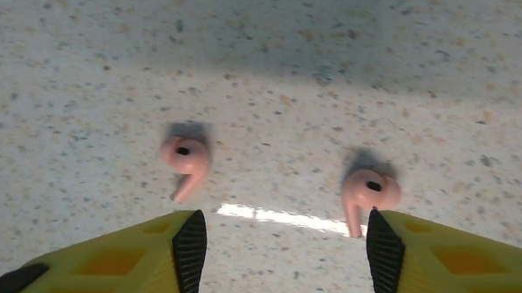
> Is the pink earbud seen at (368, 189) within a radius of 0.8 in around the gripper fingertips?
no
